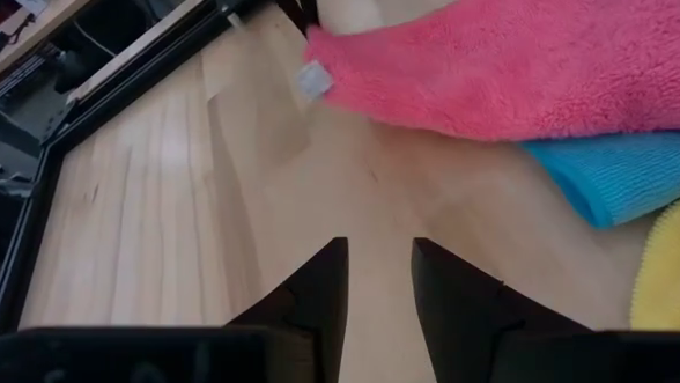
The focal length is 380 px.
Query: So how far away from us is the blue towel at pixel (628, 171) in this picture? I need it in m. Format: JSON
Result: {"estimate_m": 0.146}
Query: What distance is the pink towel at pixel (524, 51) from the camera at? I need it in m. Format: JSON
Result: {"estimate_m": 0.201}
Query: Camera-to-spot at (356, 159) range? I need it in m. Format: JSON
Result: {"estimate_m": 0.257}
